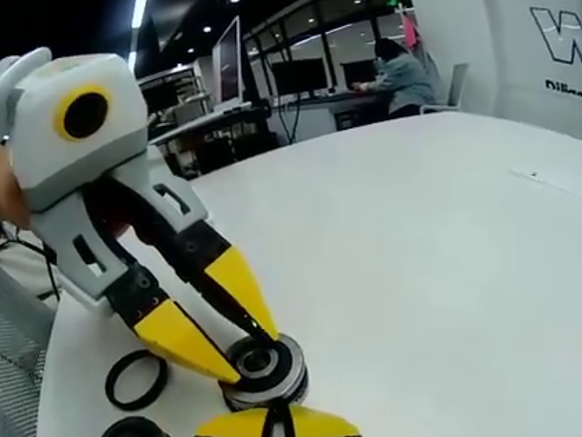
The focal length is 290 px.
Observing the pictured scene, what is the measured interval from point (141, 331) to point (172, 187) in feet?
0.253

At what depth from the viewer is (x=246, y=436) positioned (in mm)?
69

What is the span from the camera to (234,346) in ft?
0.429

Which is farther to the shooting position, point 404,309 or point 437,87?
point 437,87

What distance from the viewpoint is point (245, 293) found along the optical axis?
5.03 inches

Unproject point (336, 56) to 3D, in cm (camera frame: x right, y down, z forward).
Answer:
(67.1, -233.1, 366.3)

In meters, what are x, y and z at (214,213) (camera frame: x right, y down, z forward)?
(-0.094, -0.007, 0.355)

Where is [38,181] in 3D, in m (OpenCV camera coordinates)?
(-0.099, -0.020, 0.083)

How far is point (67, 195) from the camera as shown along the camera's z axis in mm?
109

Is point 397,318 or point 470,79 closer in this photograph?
point 397,318

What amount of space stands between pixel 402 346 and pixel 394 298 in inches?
1.49

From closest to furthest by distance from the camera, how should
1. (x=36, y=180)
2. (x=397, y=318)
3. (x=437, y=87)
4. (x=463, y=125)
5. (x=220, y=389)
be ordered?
1. (x=36, y=180)
2. (x=220, y=389)
3. (x=397, y=318)
4. (x=463, y=125)
5. (x=437, y=87)

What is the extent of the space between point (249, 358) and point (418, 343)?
8.7cm

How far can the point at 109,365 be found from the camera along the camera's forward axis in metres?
0.151

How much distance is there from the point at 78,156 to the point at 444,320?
0.645ft

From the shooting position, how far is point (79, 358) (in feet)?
0.520

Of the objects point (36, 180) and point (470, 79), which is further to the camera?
point (470, 79)

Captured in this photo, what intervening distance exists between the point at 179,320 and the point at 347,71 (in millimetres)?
3691

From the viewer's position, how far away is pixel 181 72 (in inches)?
166.13

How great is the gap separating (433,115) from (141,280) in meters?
0.954

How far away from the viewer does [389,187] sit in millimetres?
324

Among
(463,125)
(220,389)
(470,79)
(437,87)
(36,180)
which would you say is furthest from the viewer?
(437,87)

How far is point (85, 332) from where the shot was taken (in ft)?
0.613
